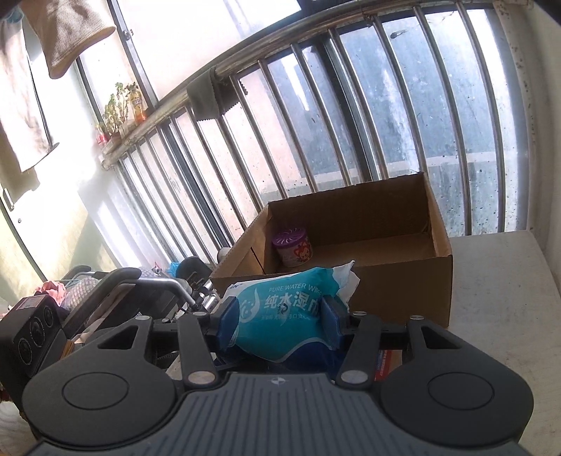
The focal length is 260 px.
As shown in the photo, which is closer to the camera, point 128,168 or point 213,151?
point 213,151

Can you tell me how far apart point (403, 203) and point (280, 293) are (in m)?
0.327

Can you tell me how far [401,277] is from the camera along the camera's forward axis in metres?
0.213

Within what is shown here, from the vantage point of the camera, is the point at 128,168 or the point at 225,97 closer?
the point at 225,97

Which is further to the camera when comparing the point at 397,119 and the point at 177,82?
the point at 177,82

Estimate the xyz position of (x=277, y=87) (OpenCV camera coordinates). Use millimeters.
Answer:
(-10, -455, 680)

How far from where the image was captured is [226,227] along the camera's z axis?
112.4cm

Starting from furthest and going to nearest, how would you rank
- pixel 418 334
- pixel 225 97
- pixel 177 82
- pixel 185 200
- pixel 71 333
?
pixel 185 200 → pixel 177 82 → pixel 225 97 → pixel 71 333 → pixel 418 334

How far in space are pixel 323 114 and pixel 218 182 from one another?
0.523m

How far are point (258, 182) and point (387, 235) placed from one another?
1.998 feet

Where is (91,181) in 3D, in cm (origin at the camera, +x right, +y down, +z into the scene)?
(-112.2, -35.4, 122.4)

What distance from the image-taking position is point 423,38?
1.380ft

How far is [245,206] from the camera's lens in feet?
3.348

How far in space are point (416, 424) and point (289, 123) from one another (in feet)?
2.563

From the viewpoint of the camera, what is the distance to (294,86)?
0.664m

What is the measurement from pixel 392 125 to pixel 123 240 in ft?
5.063

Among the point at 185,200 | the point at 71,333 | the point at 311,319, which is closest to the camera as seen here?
the point at 311,319

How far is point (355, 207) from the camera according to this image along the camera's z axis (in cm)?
41.0

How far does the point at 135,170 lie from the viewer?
121.8 centimetres

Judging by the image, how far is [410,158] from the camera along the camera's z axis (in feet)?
2.141

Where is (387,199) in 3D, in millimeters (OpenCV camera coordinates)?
(167, -66, 380)

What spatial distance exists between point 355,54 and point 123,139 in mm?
1126

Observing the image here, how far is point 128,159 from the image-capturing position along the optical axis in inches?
47.63
